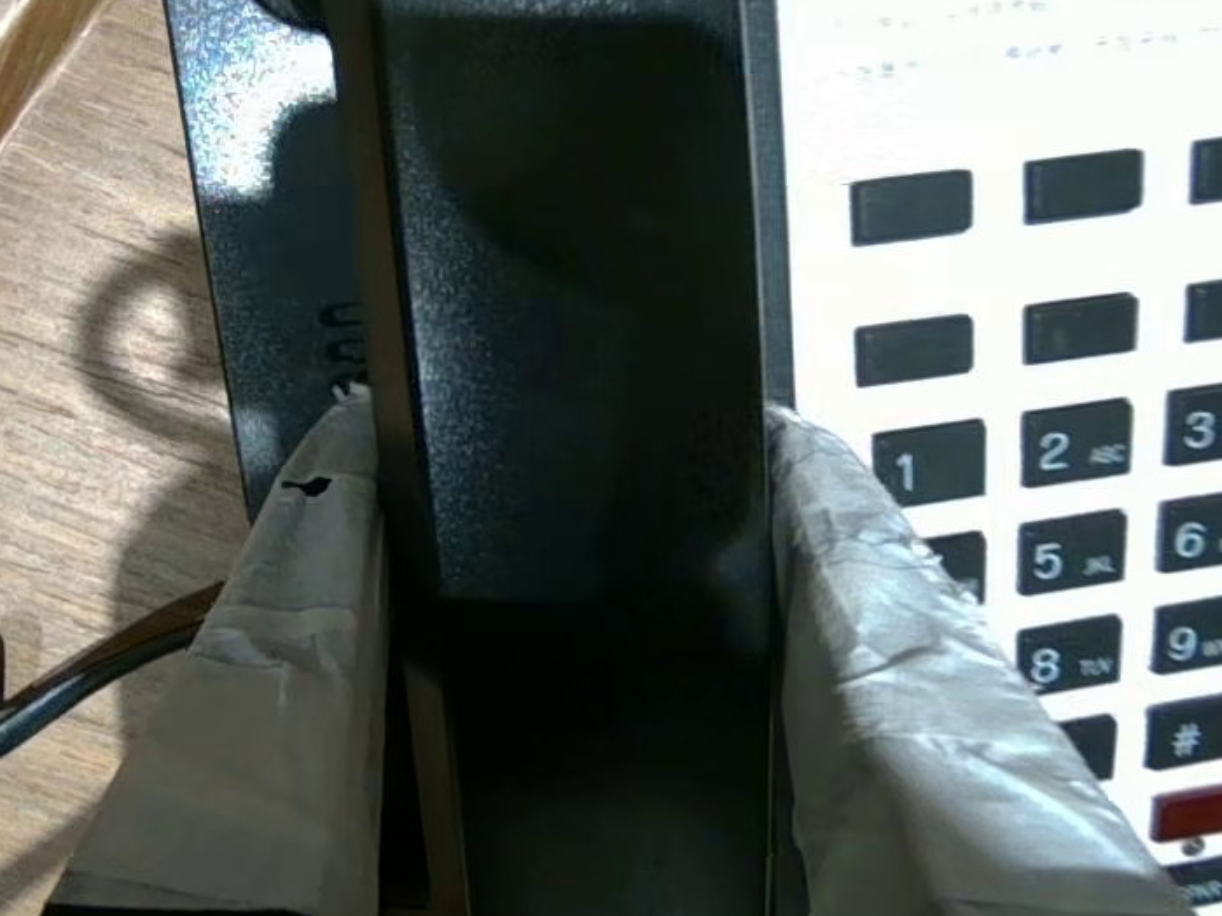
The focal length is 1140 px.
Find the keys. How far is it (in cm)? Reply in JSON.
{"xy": [1093, 464], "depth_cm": 15.3}
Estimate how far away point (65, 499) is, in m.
0.19
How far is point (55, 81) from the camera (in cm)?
18.0
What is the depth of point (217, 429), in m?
0.19
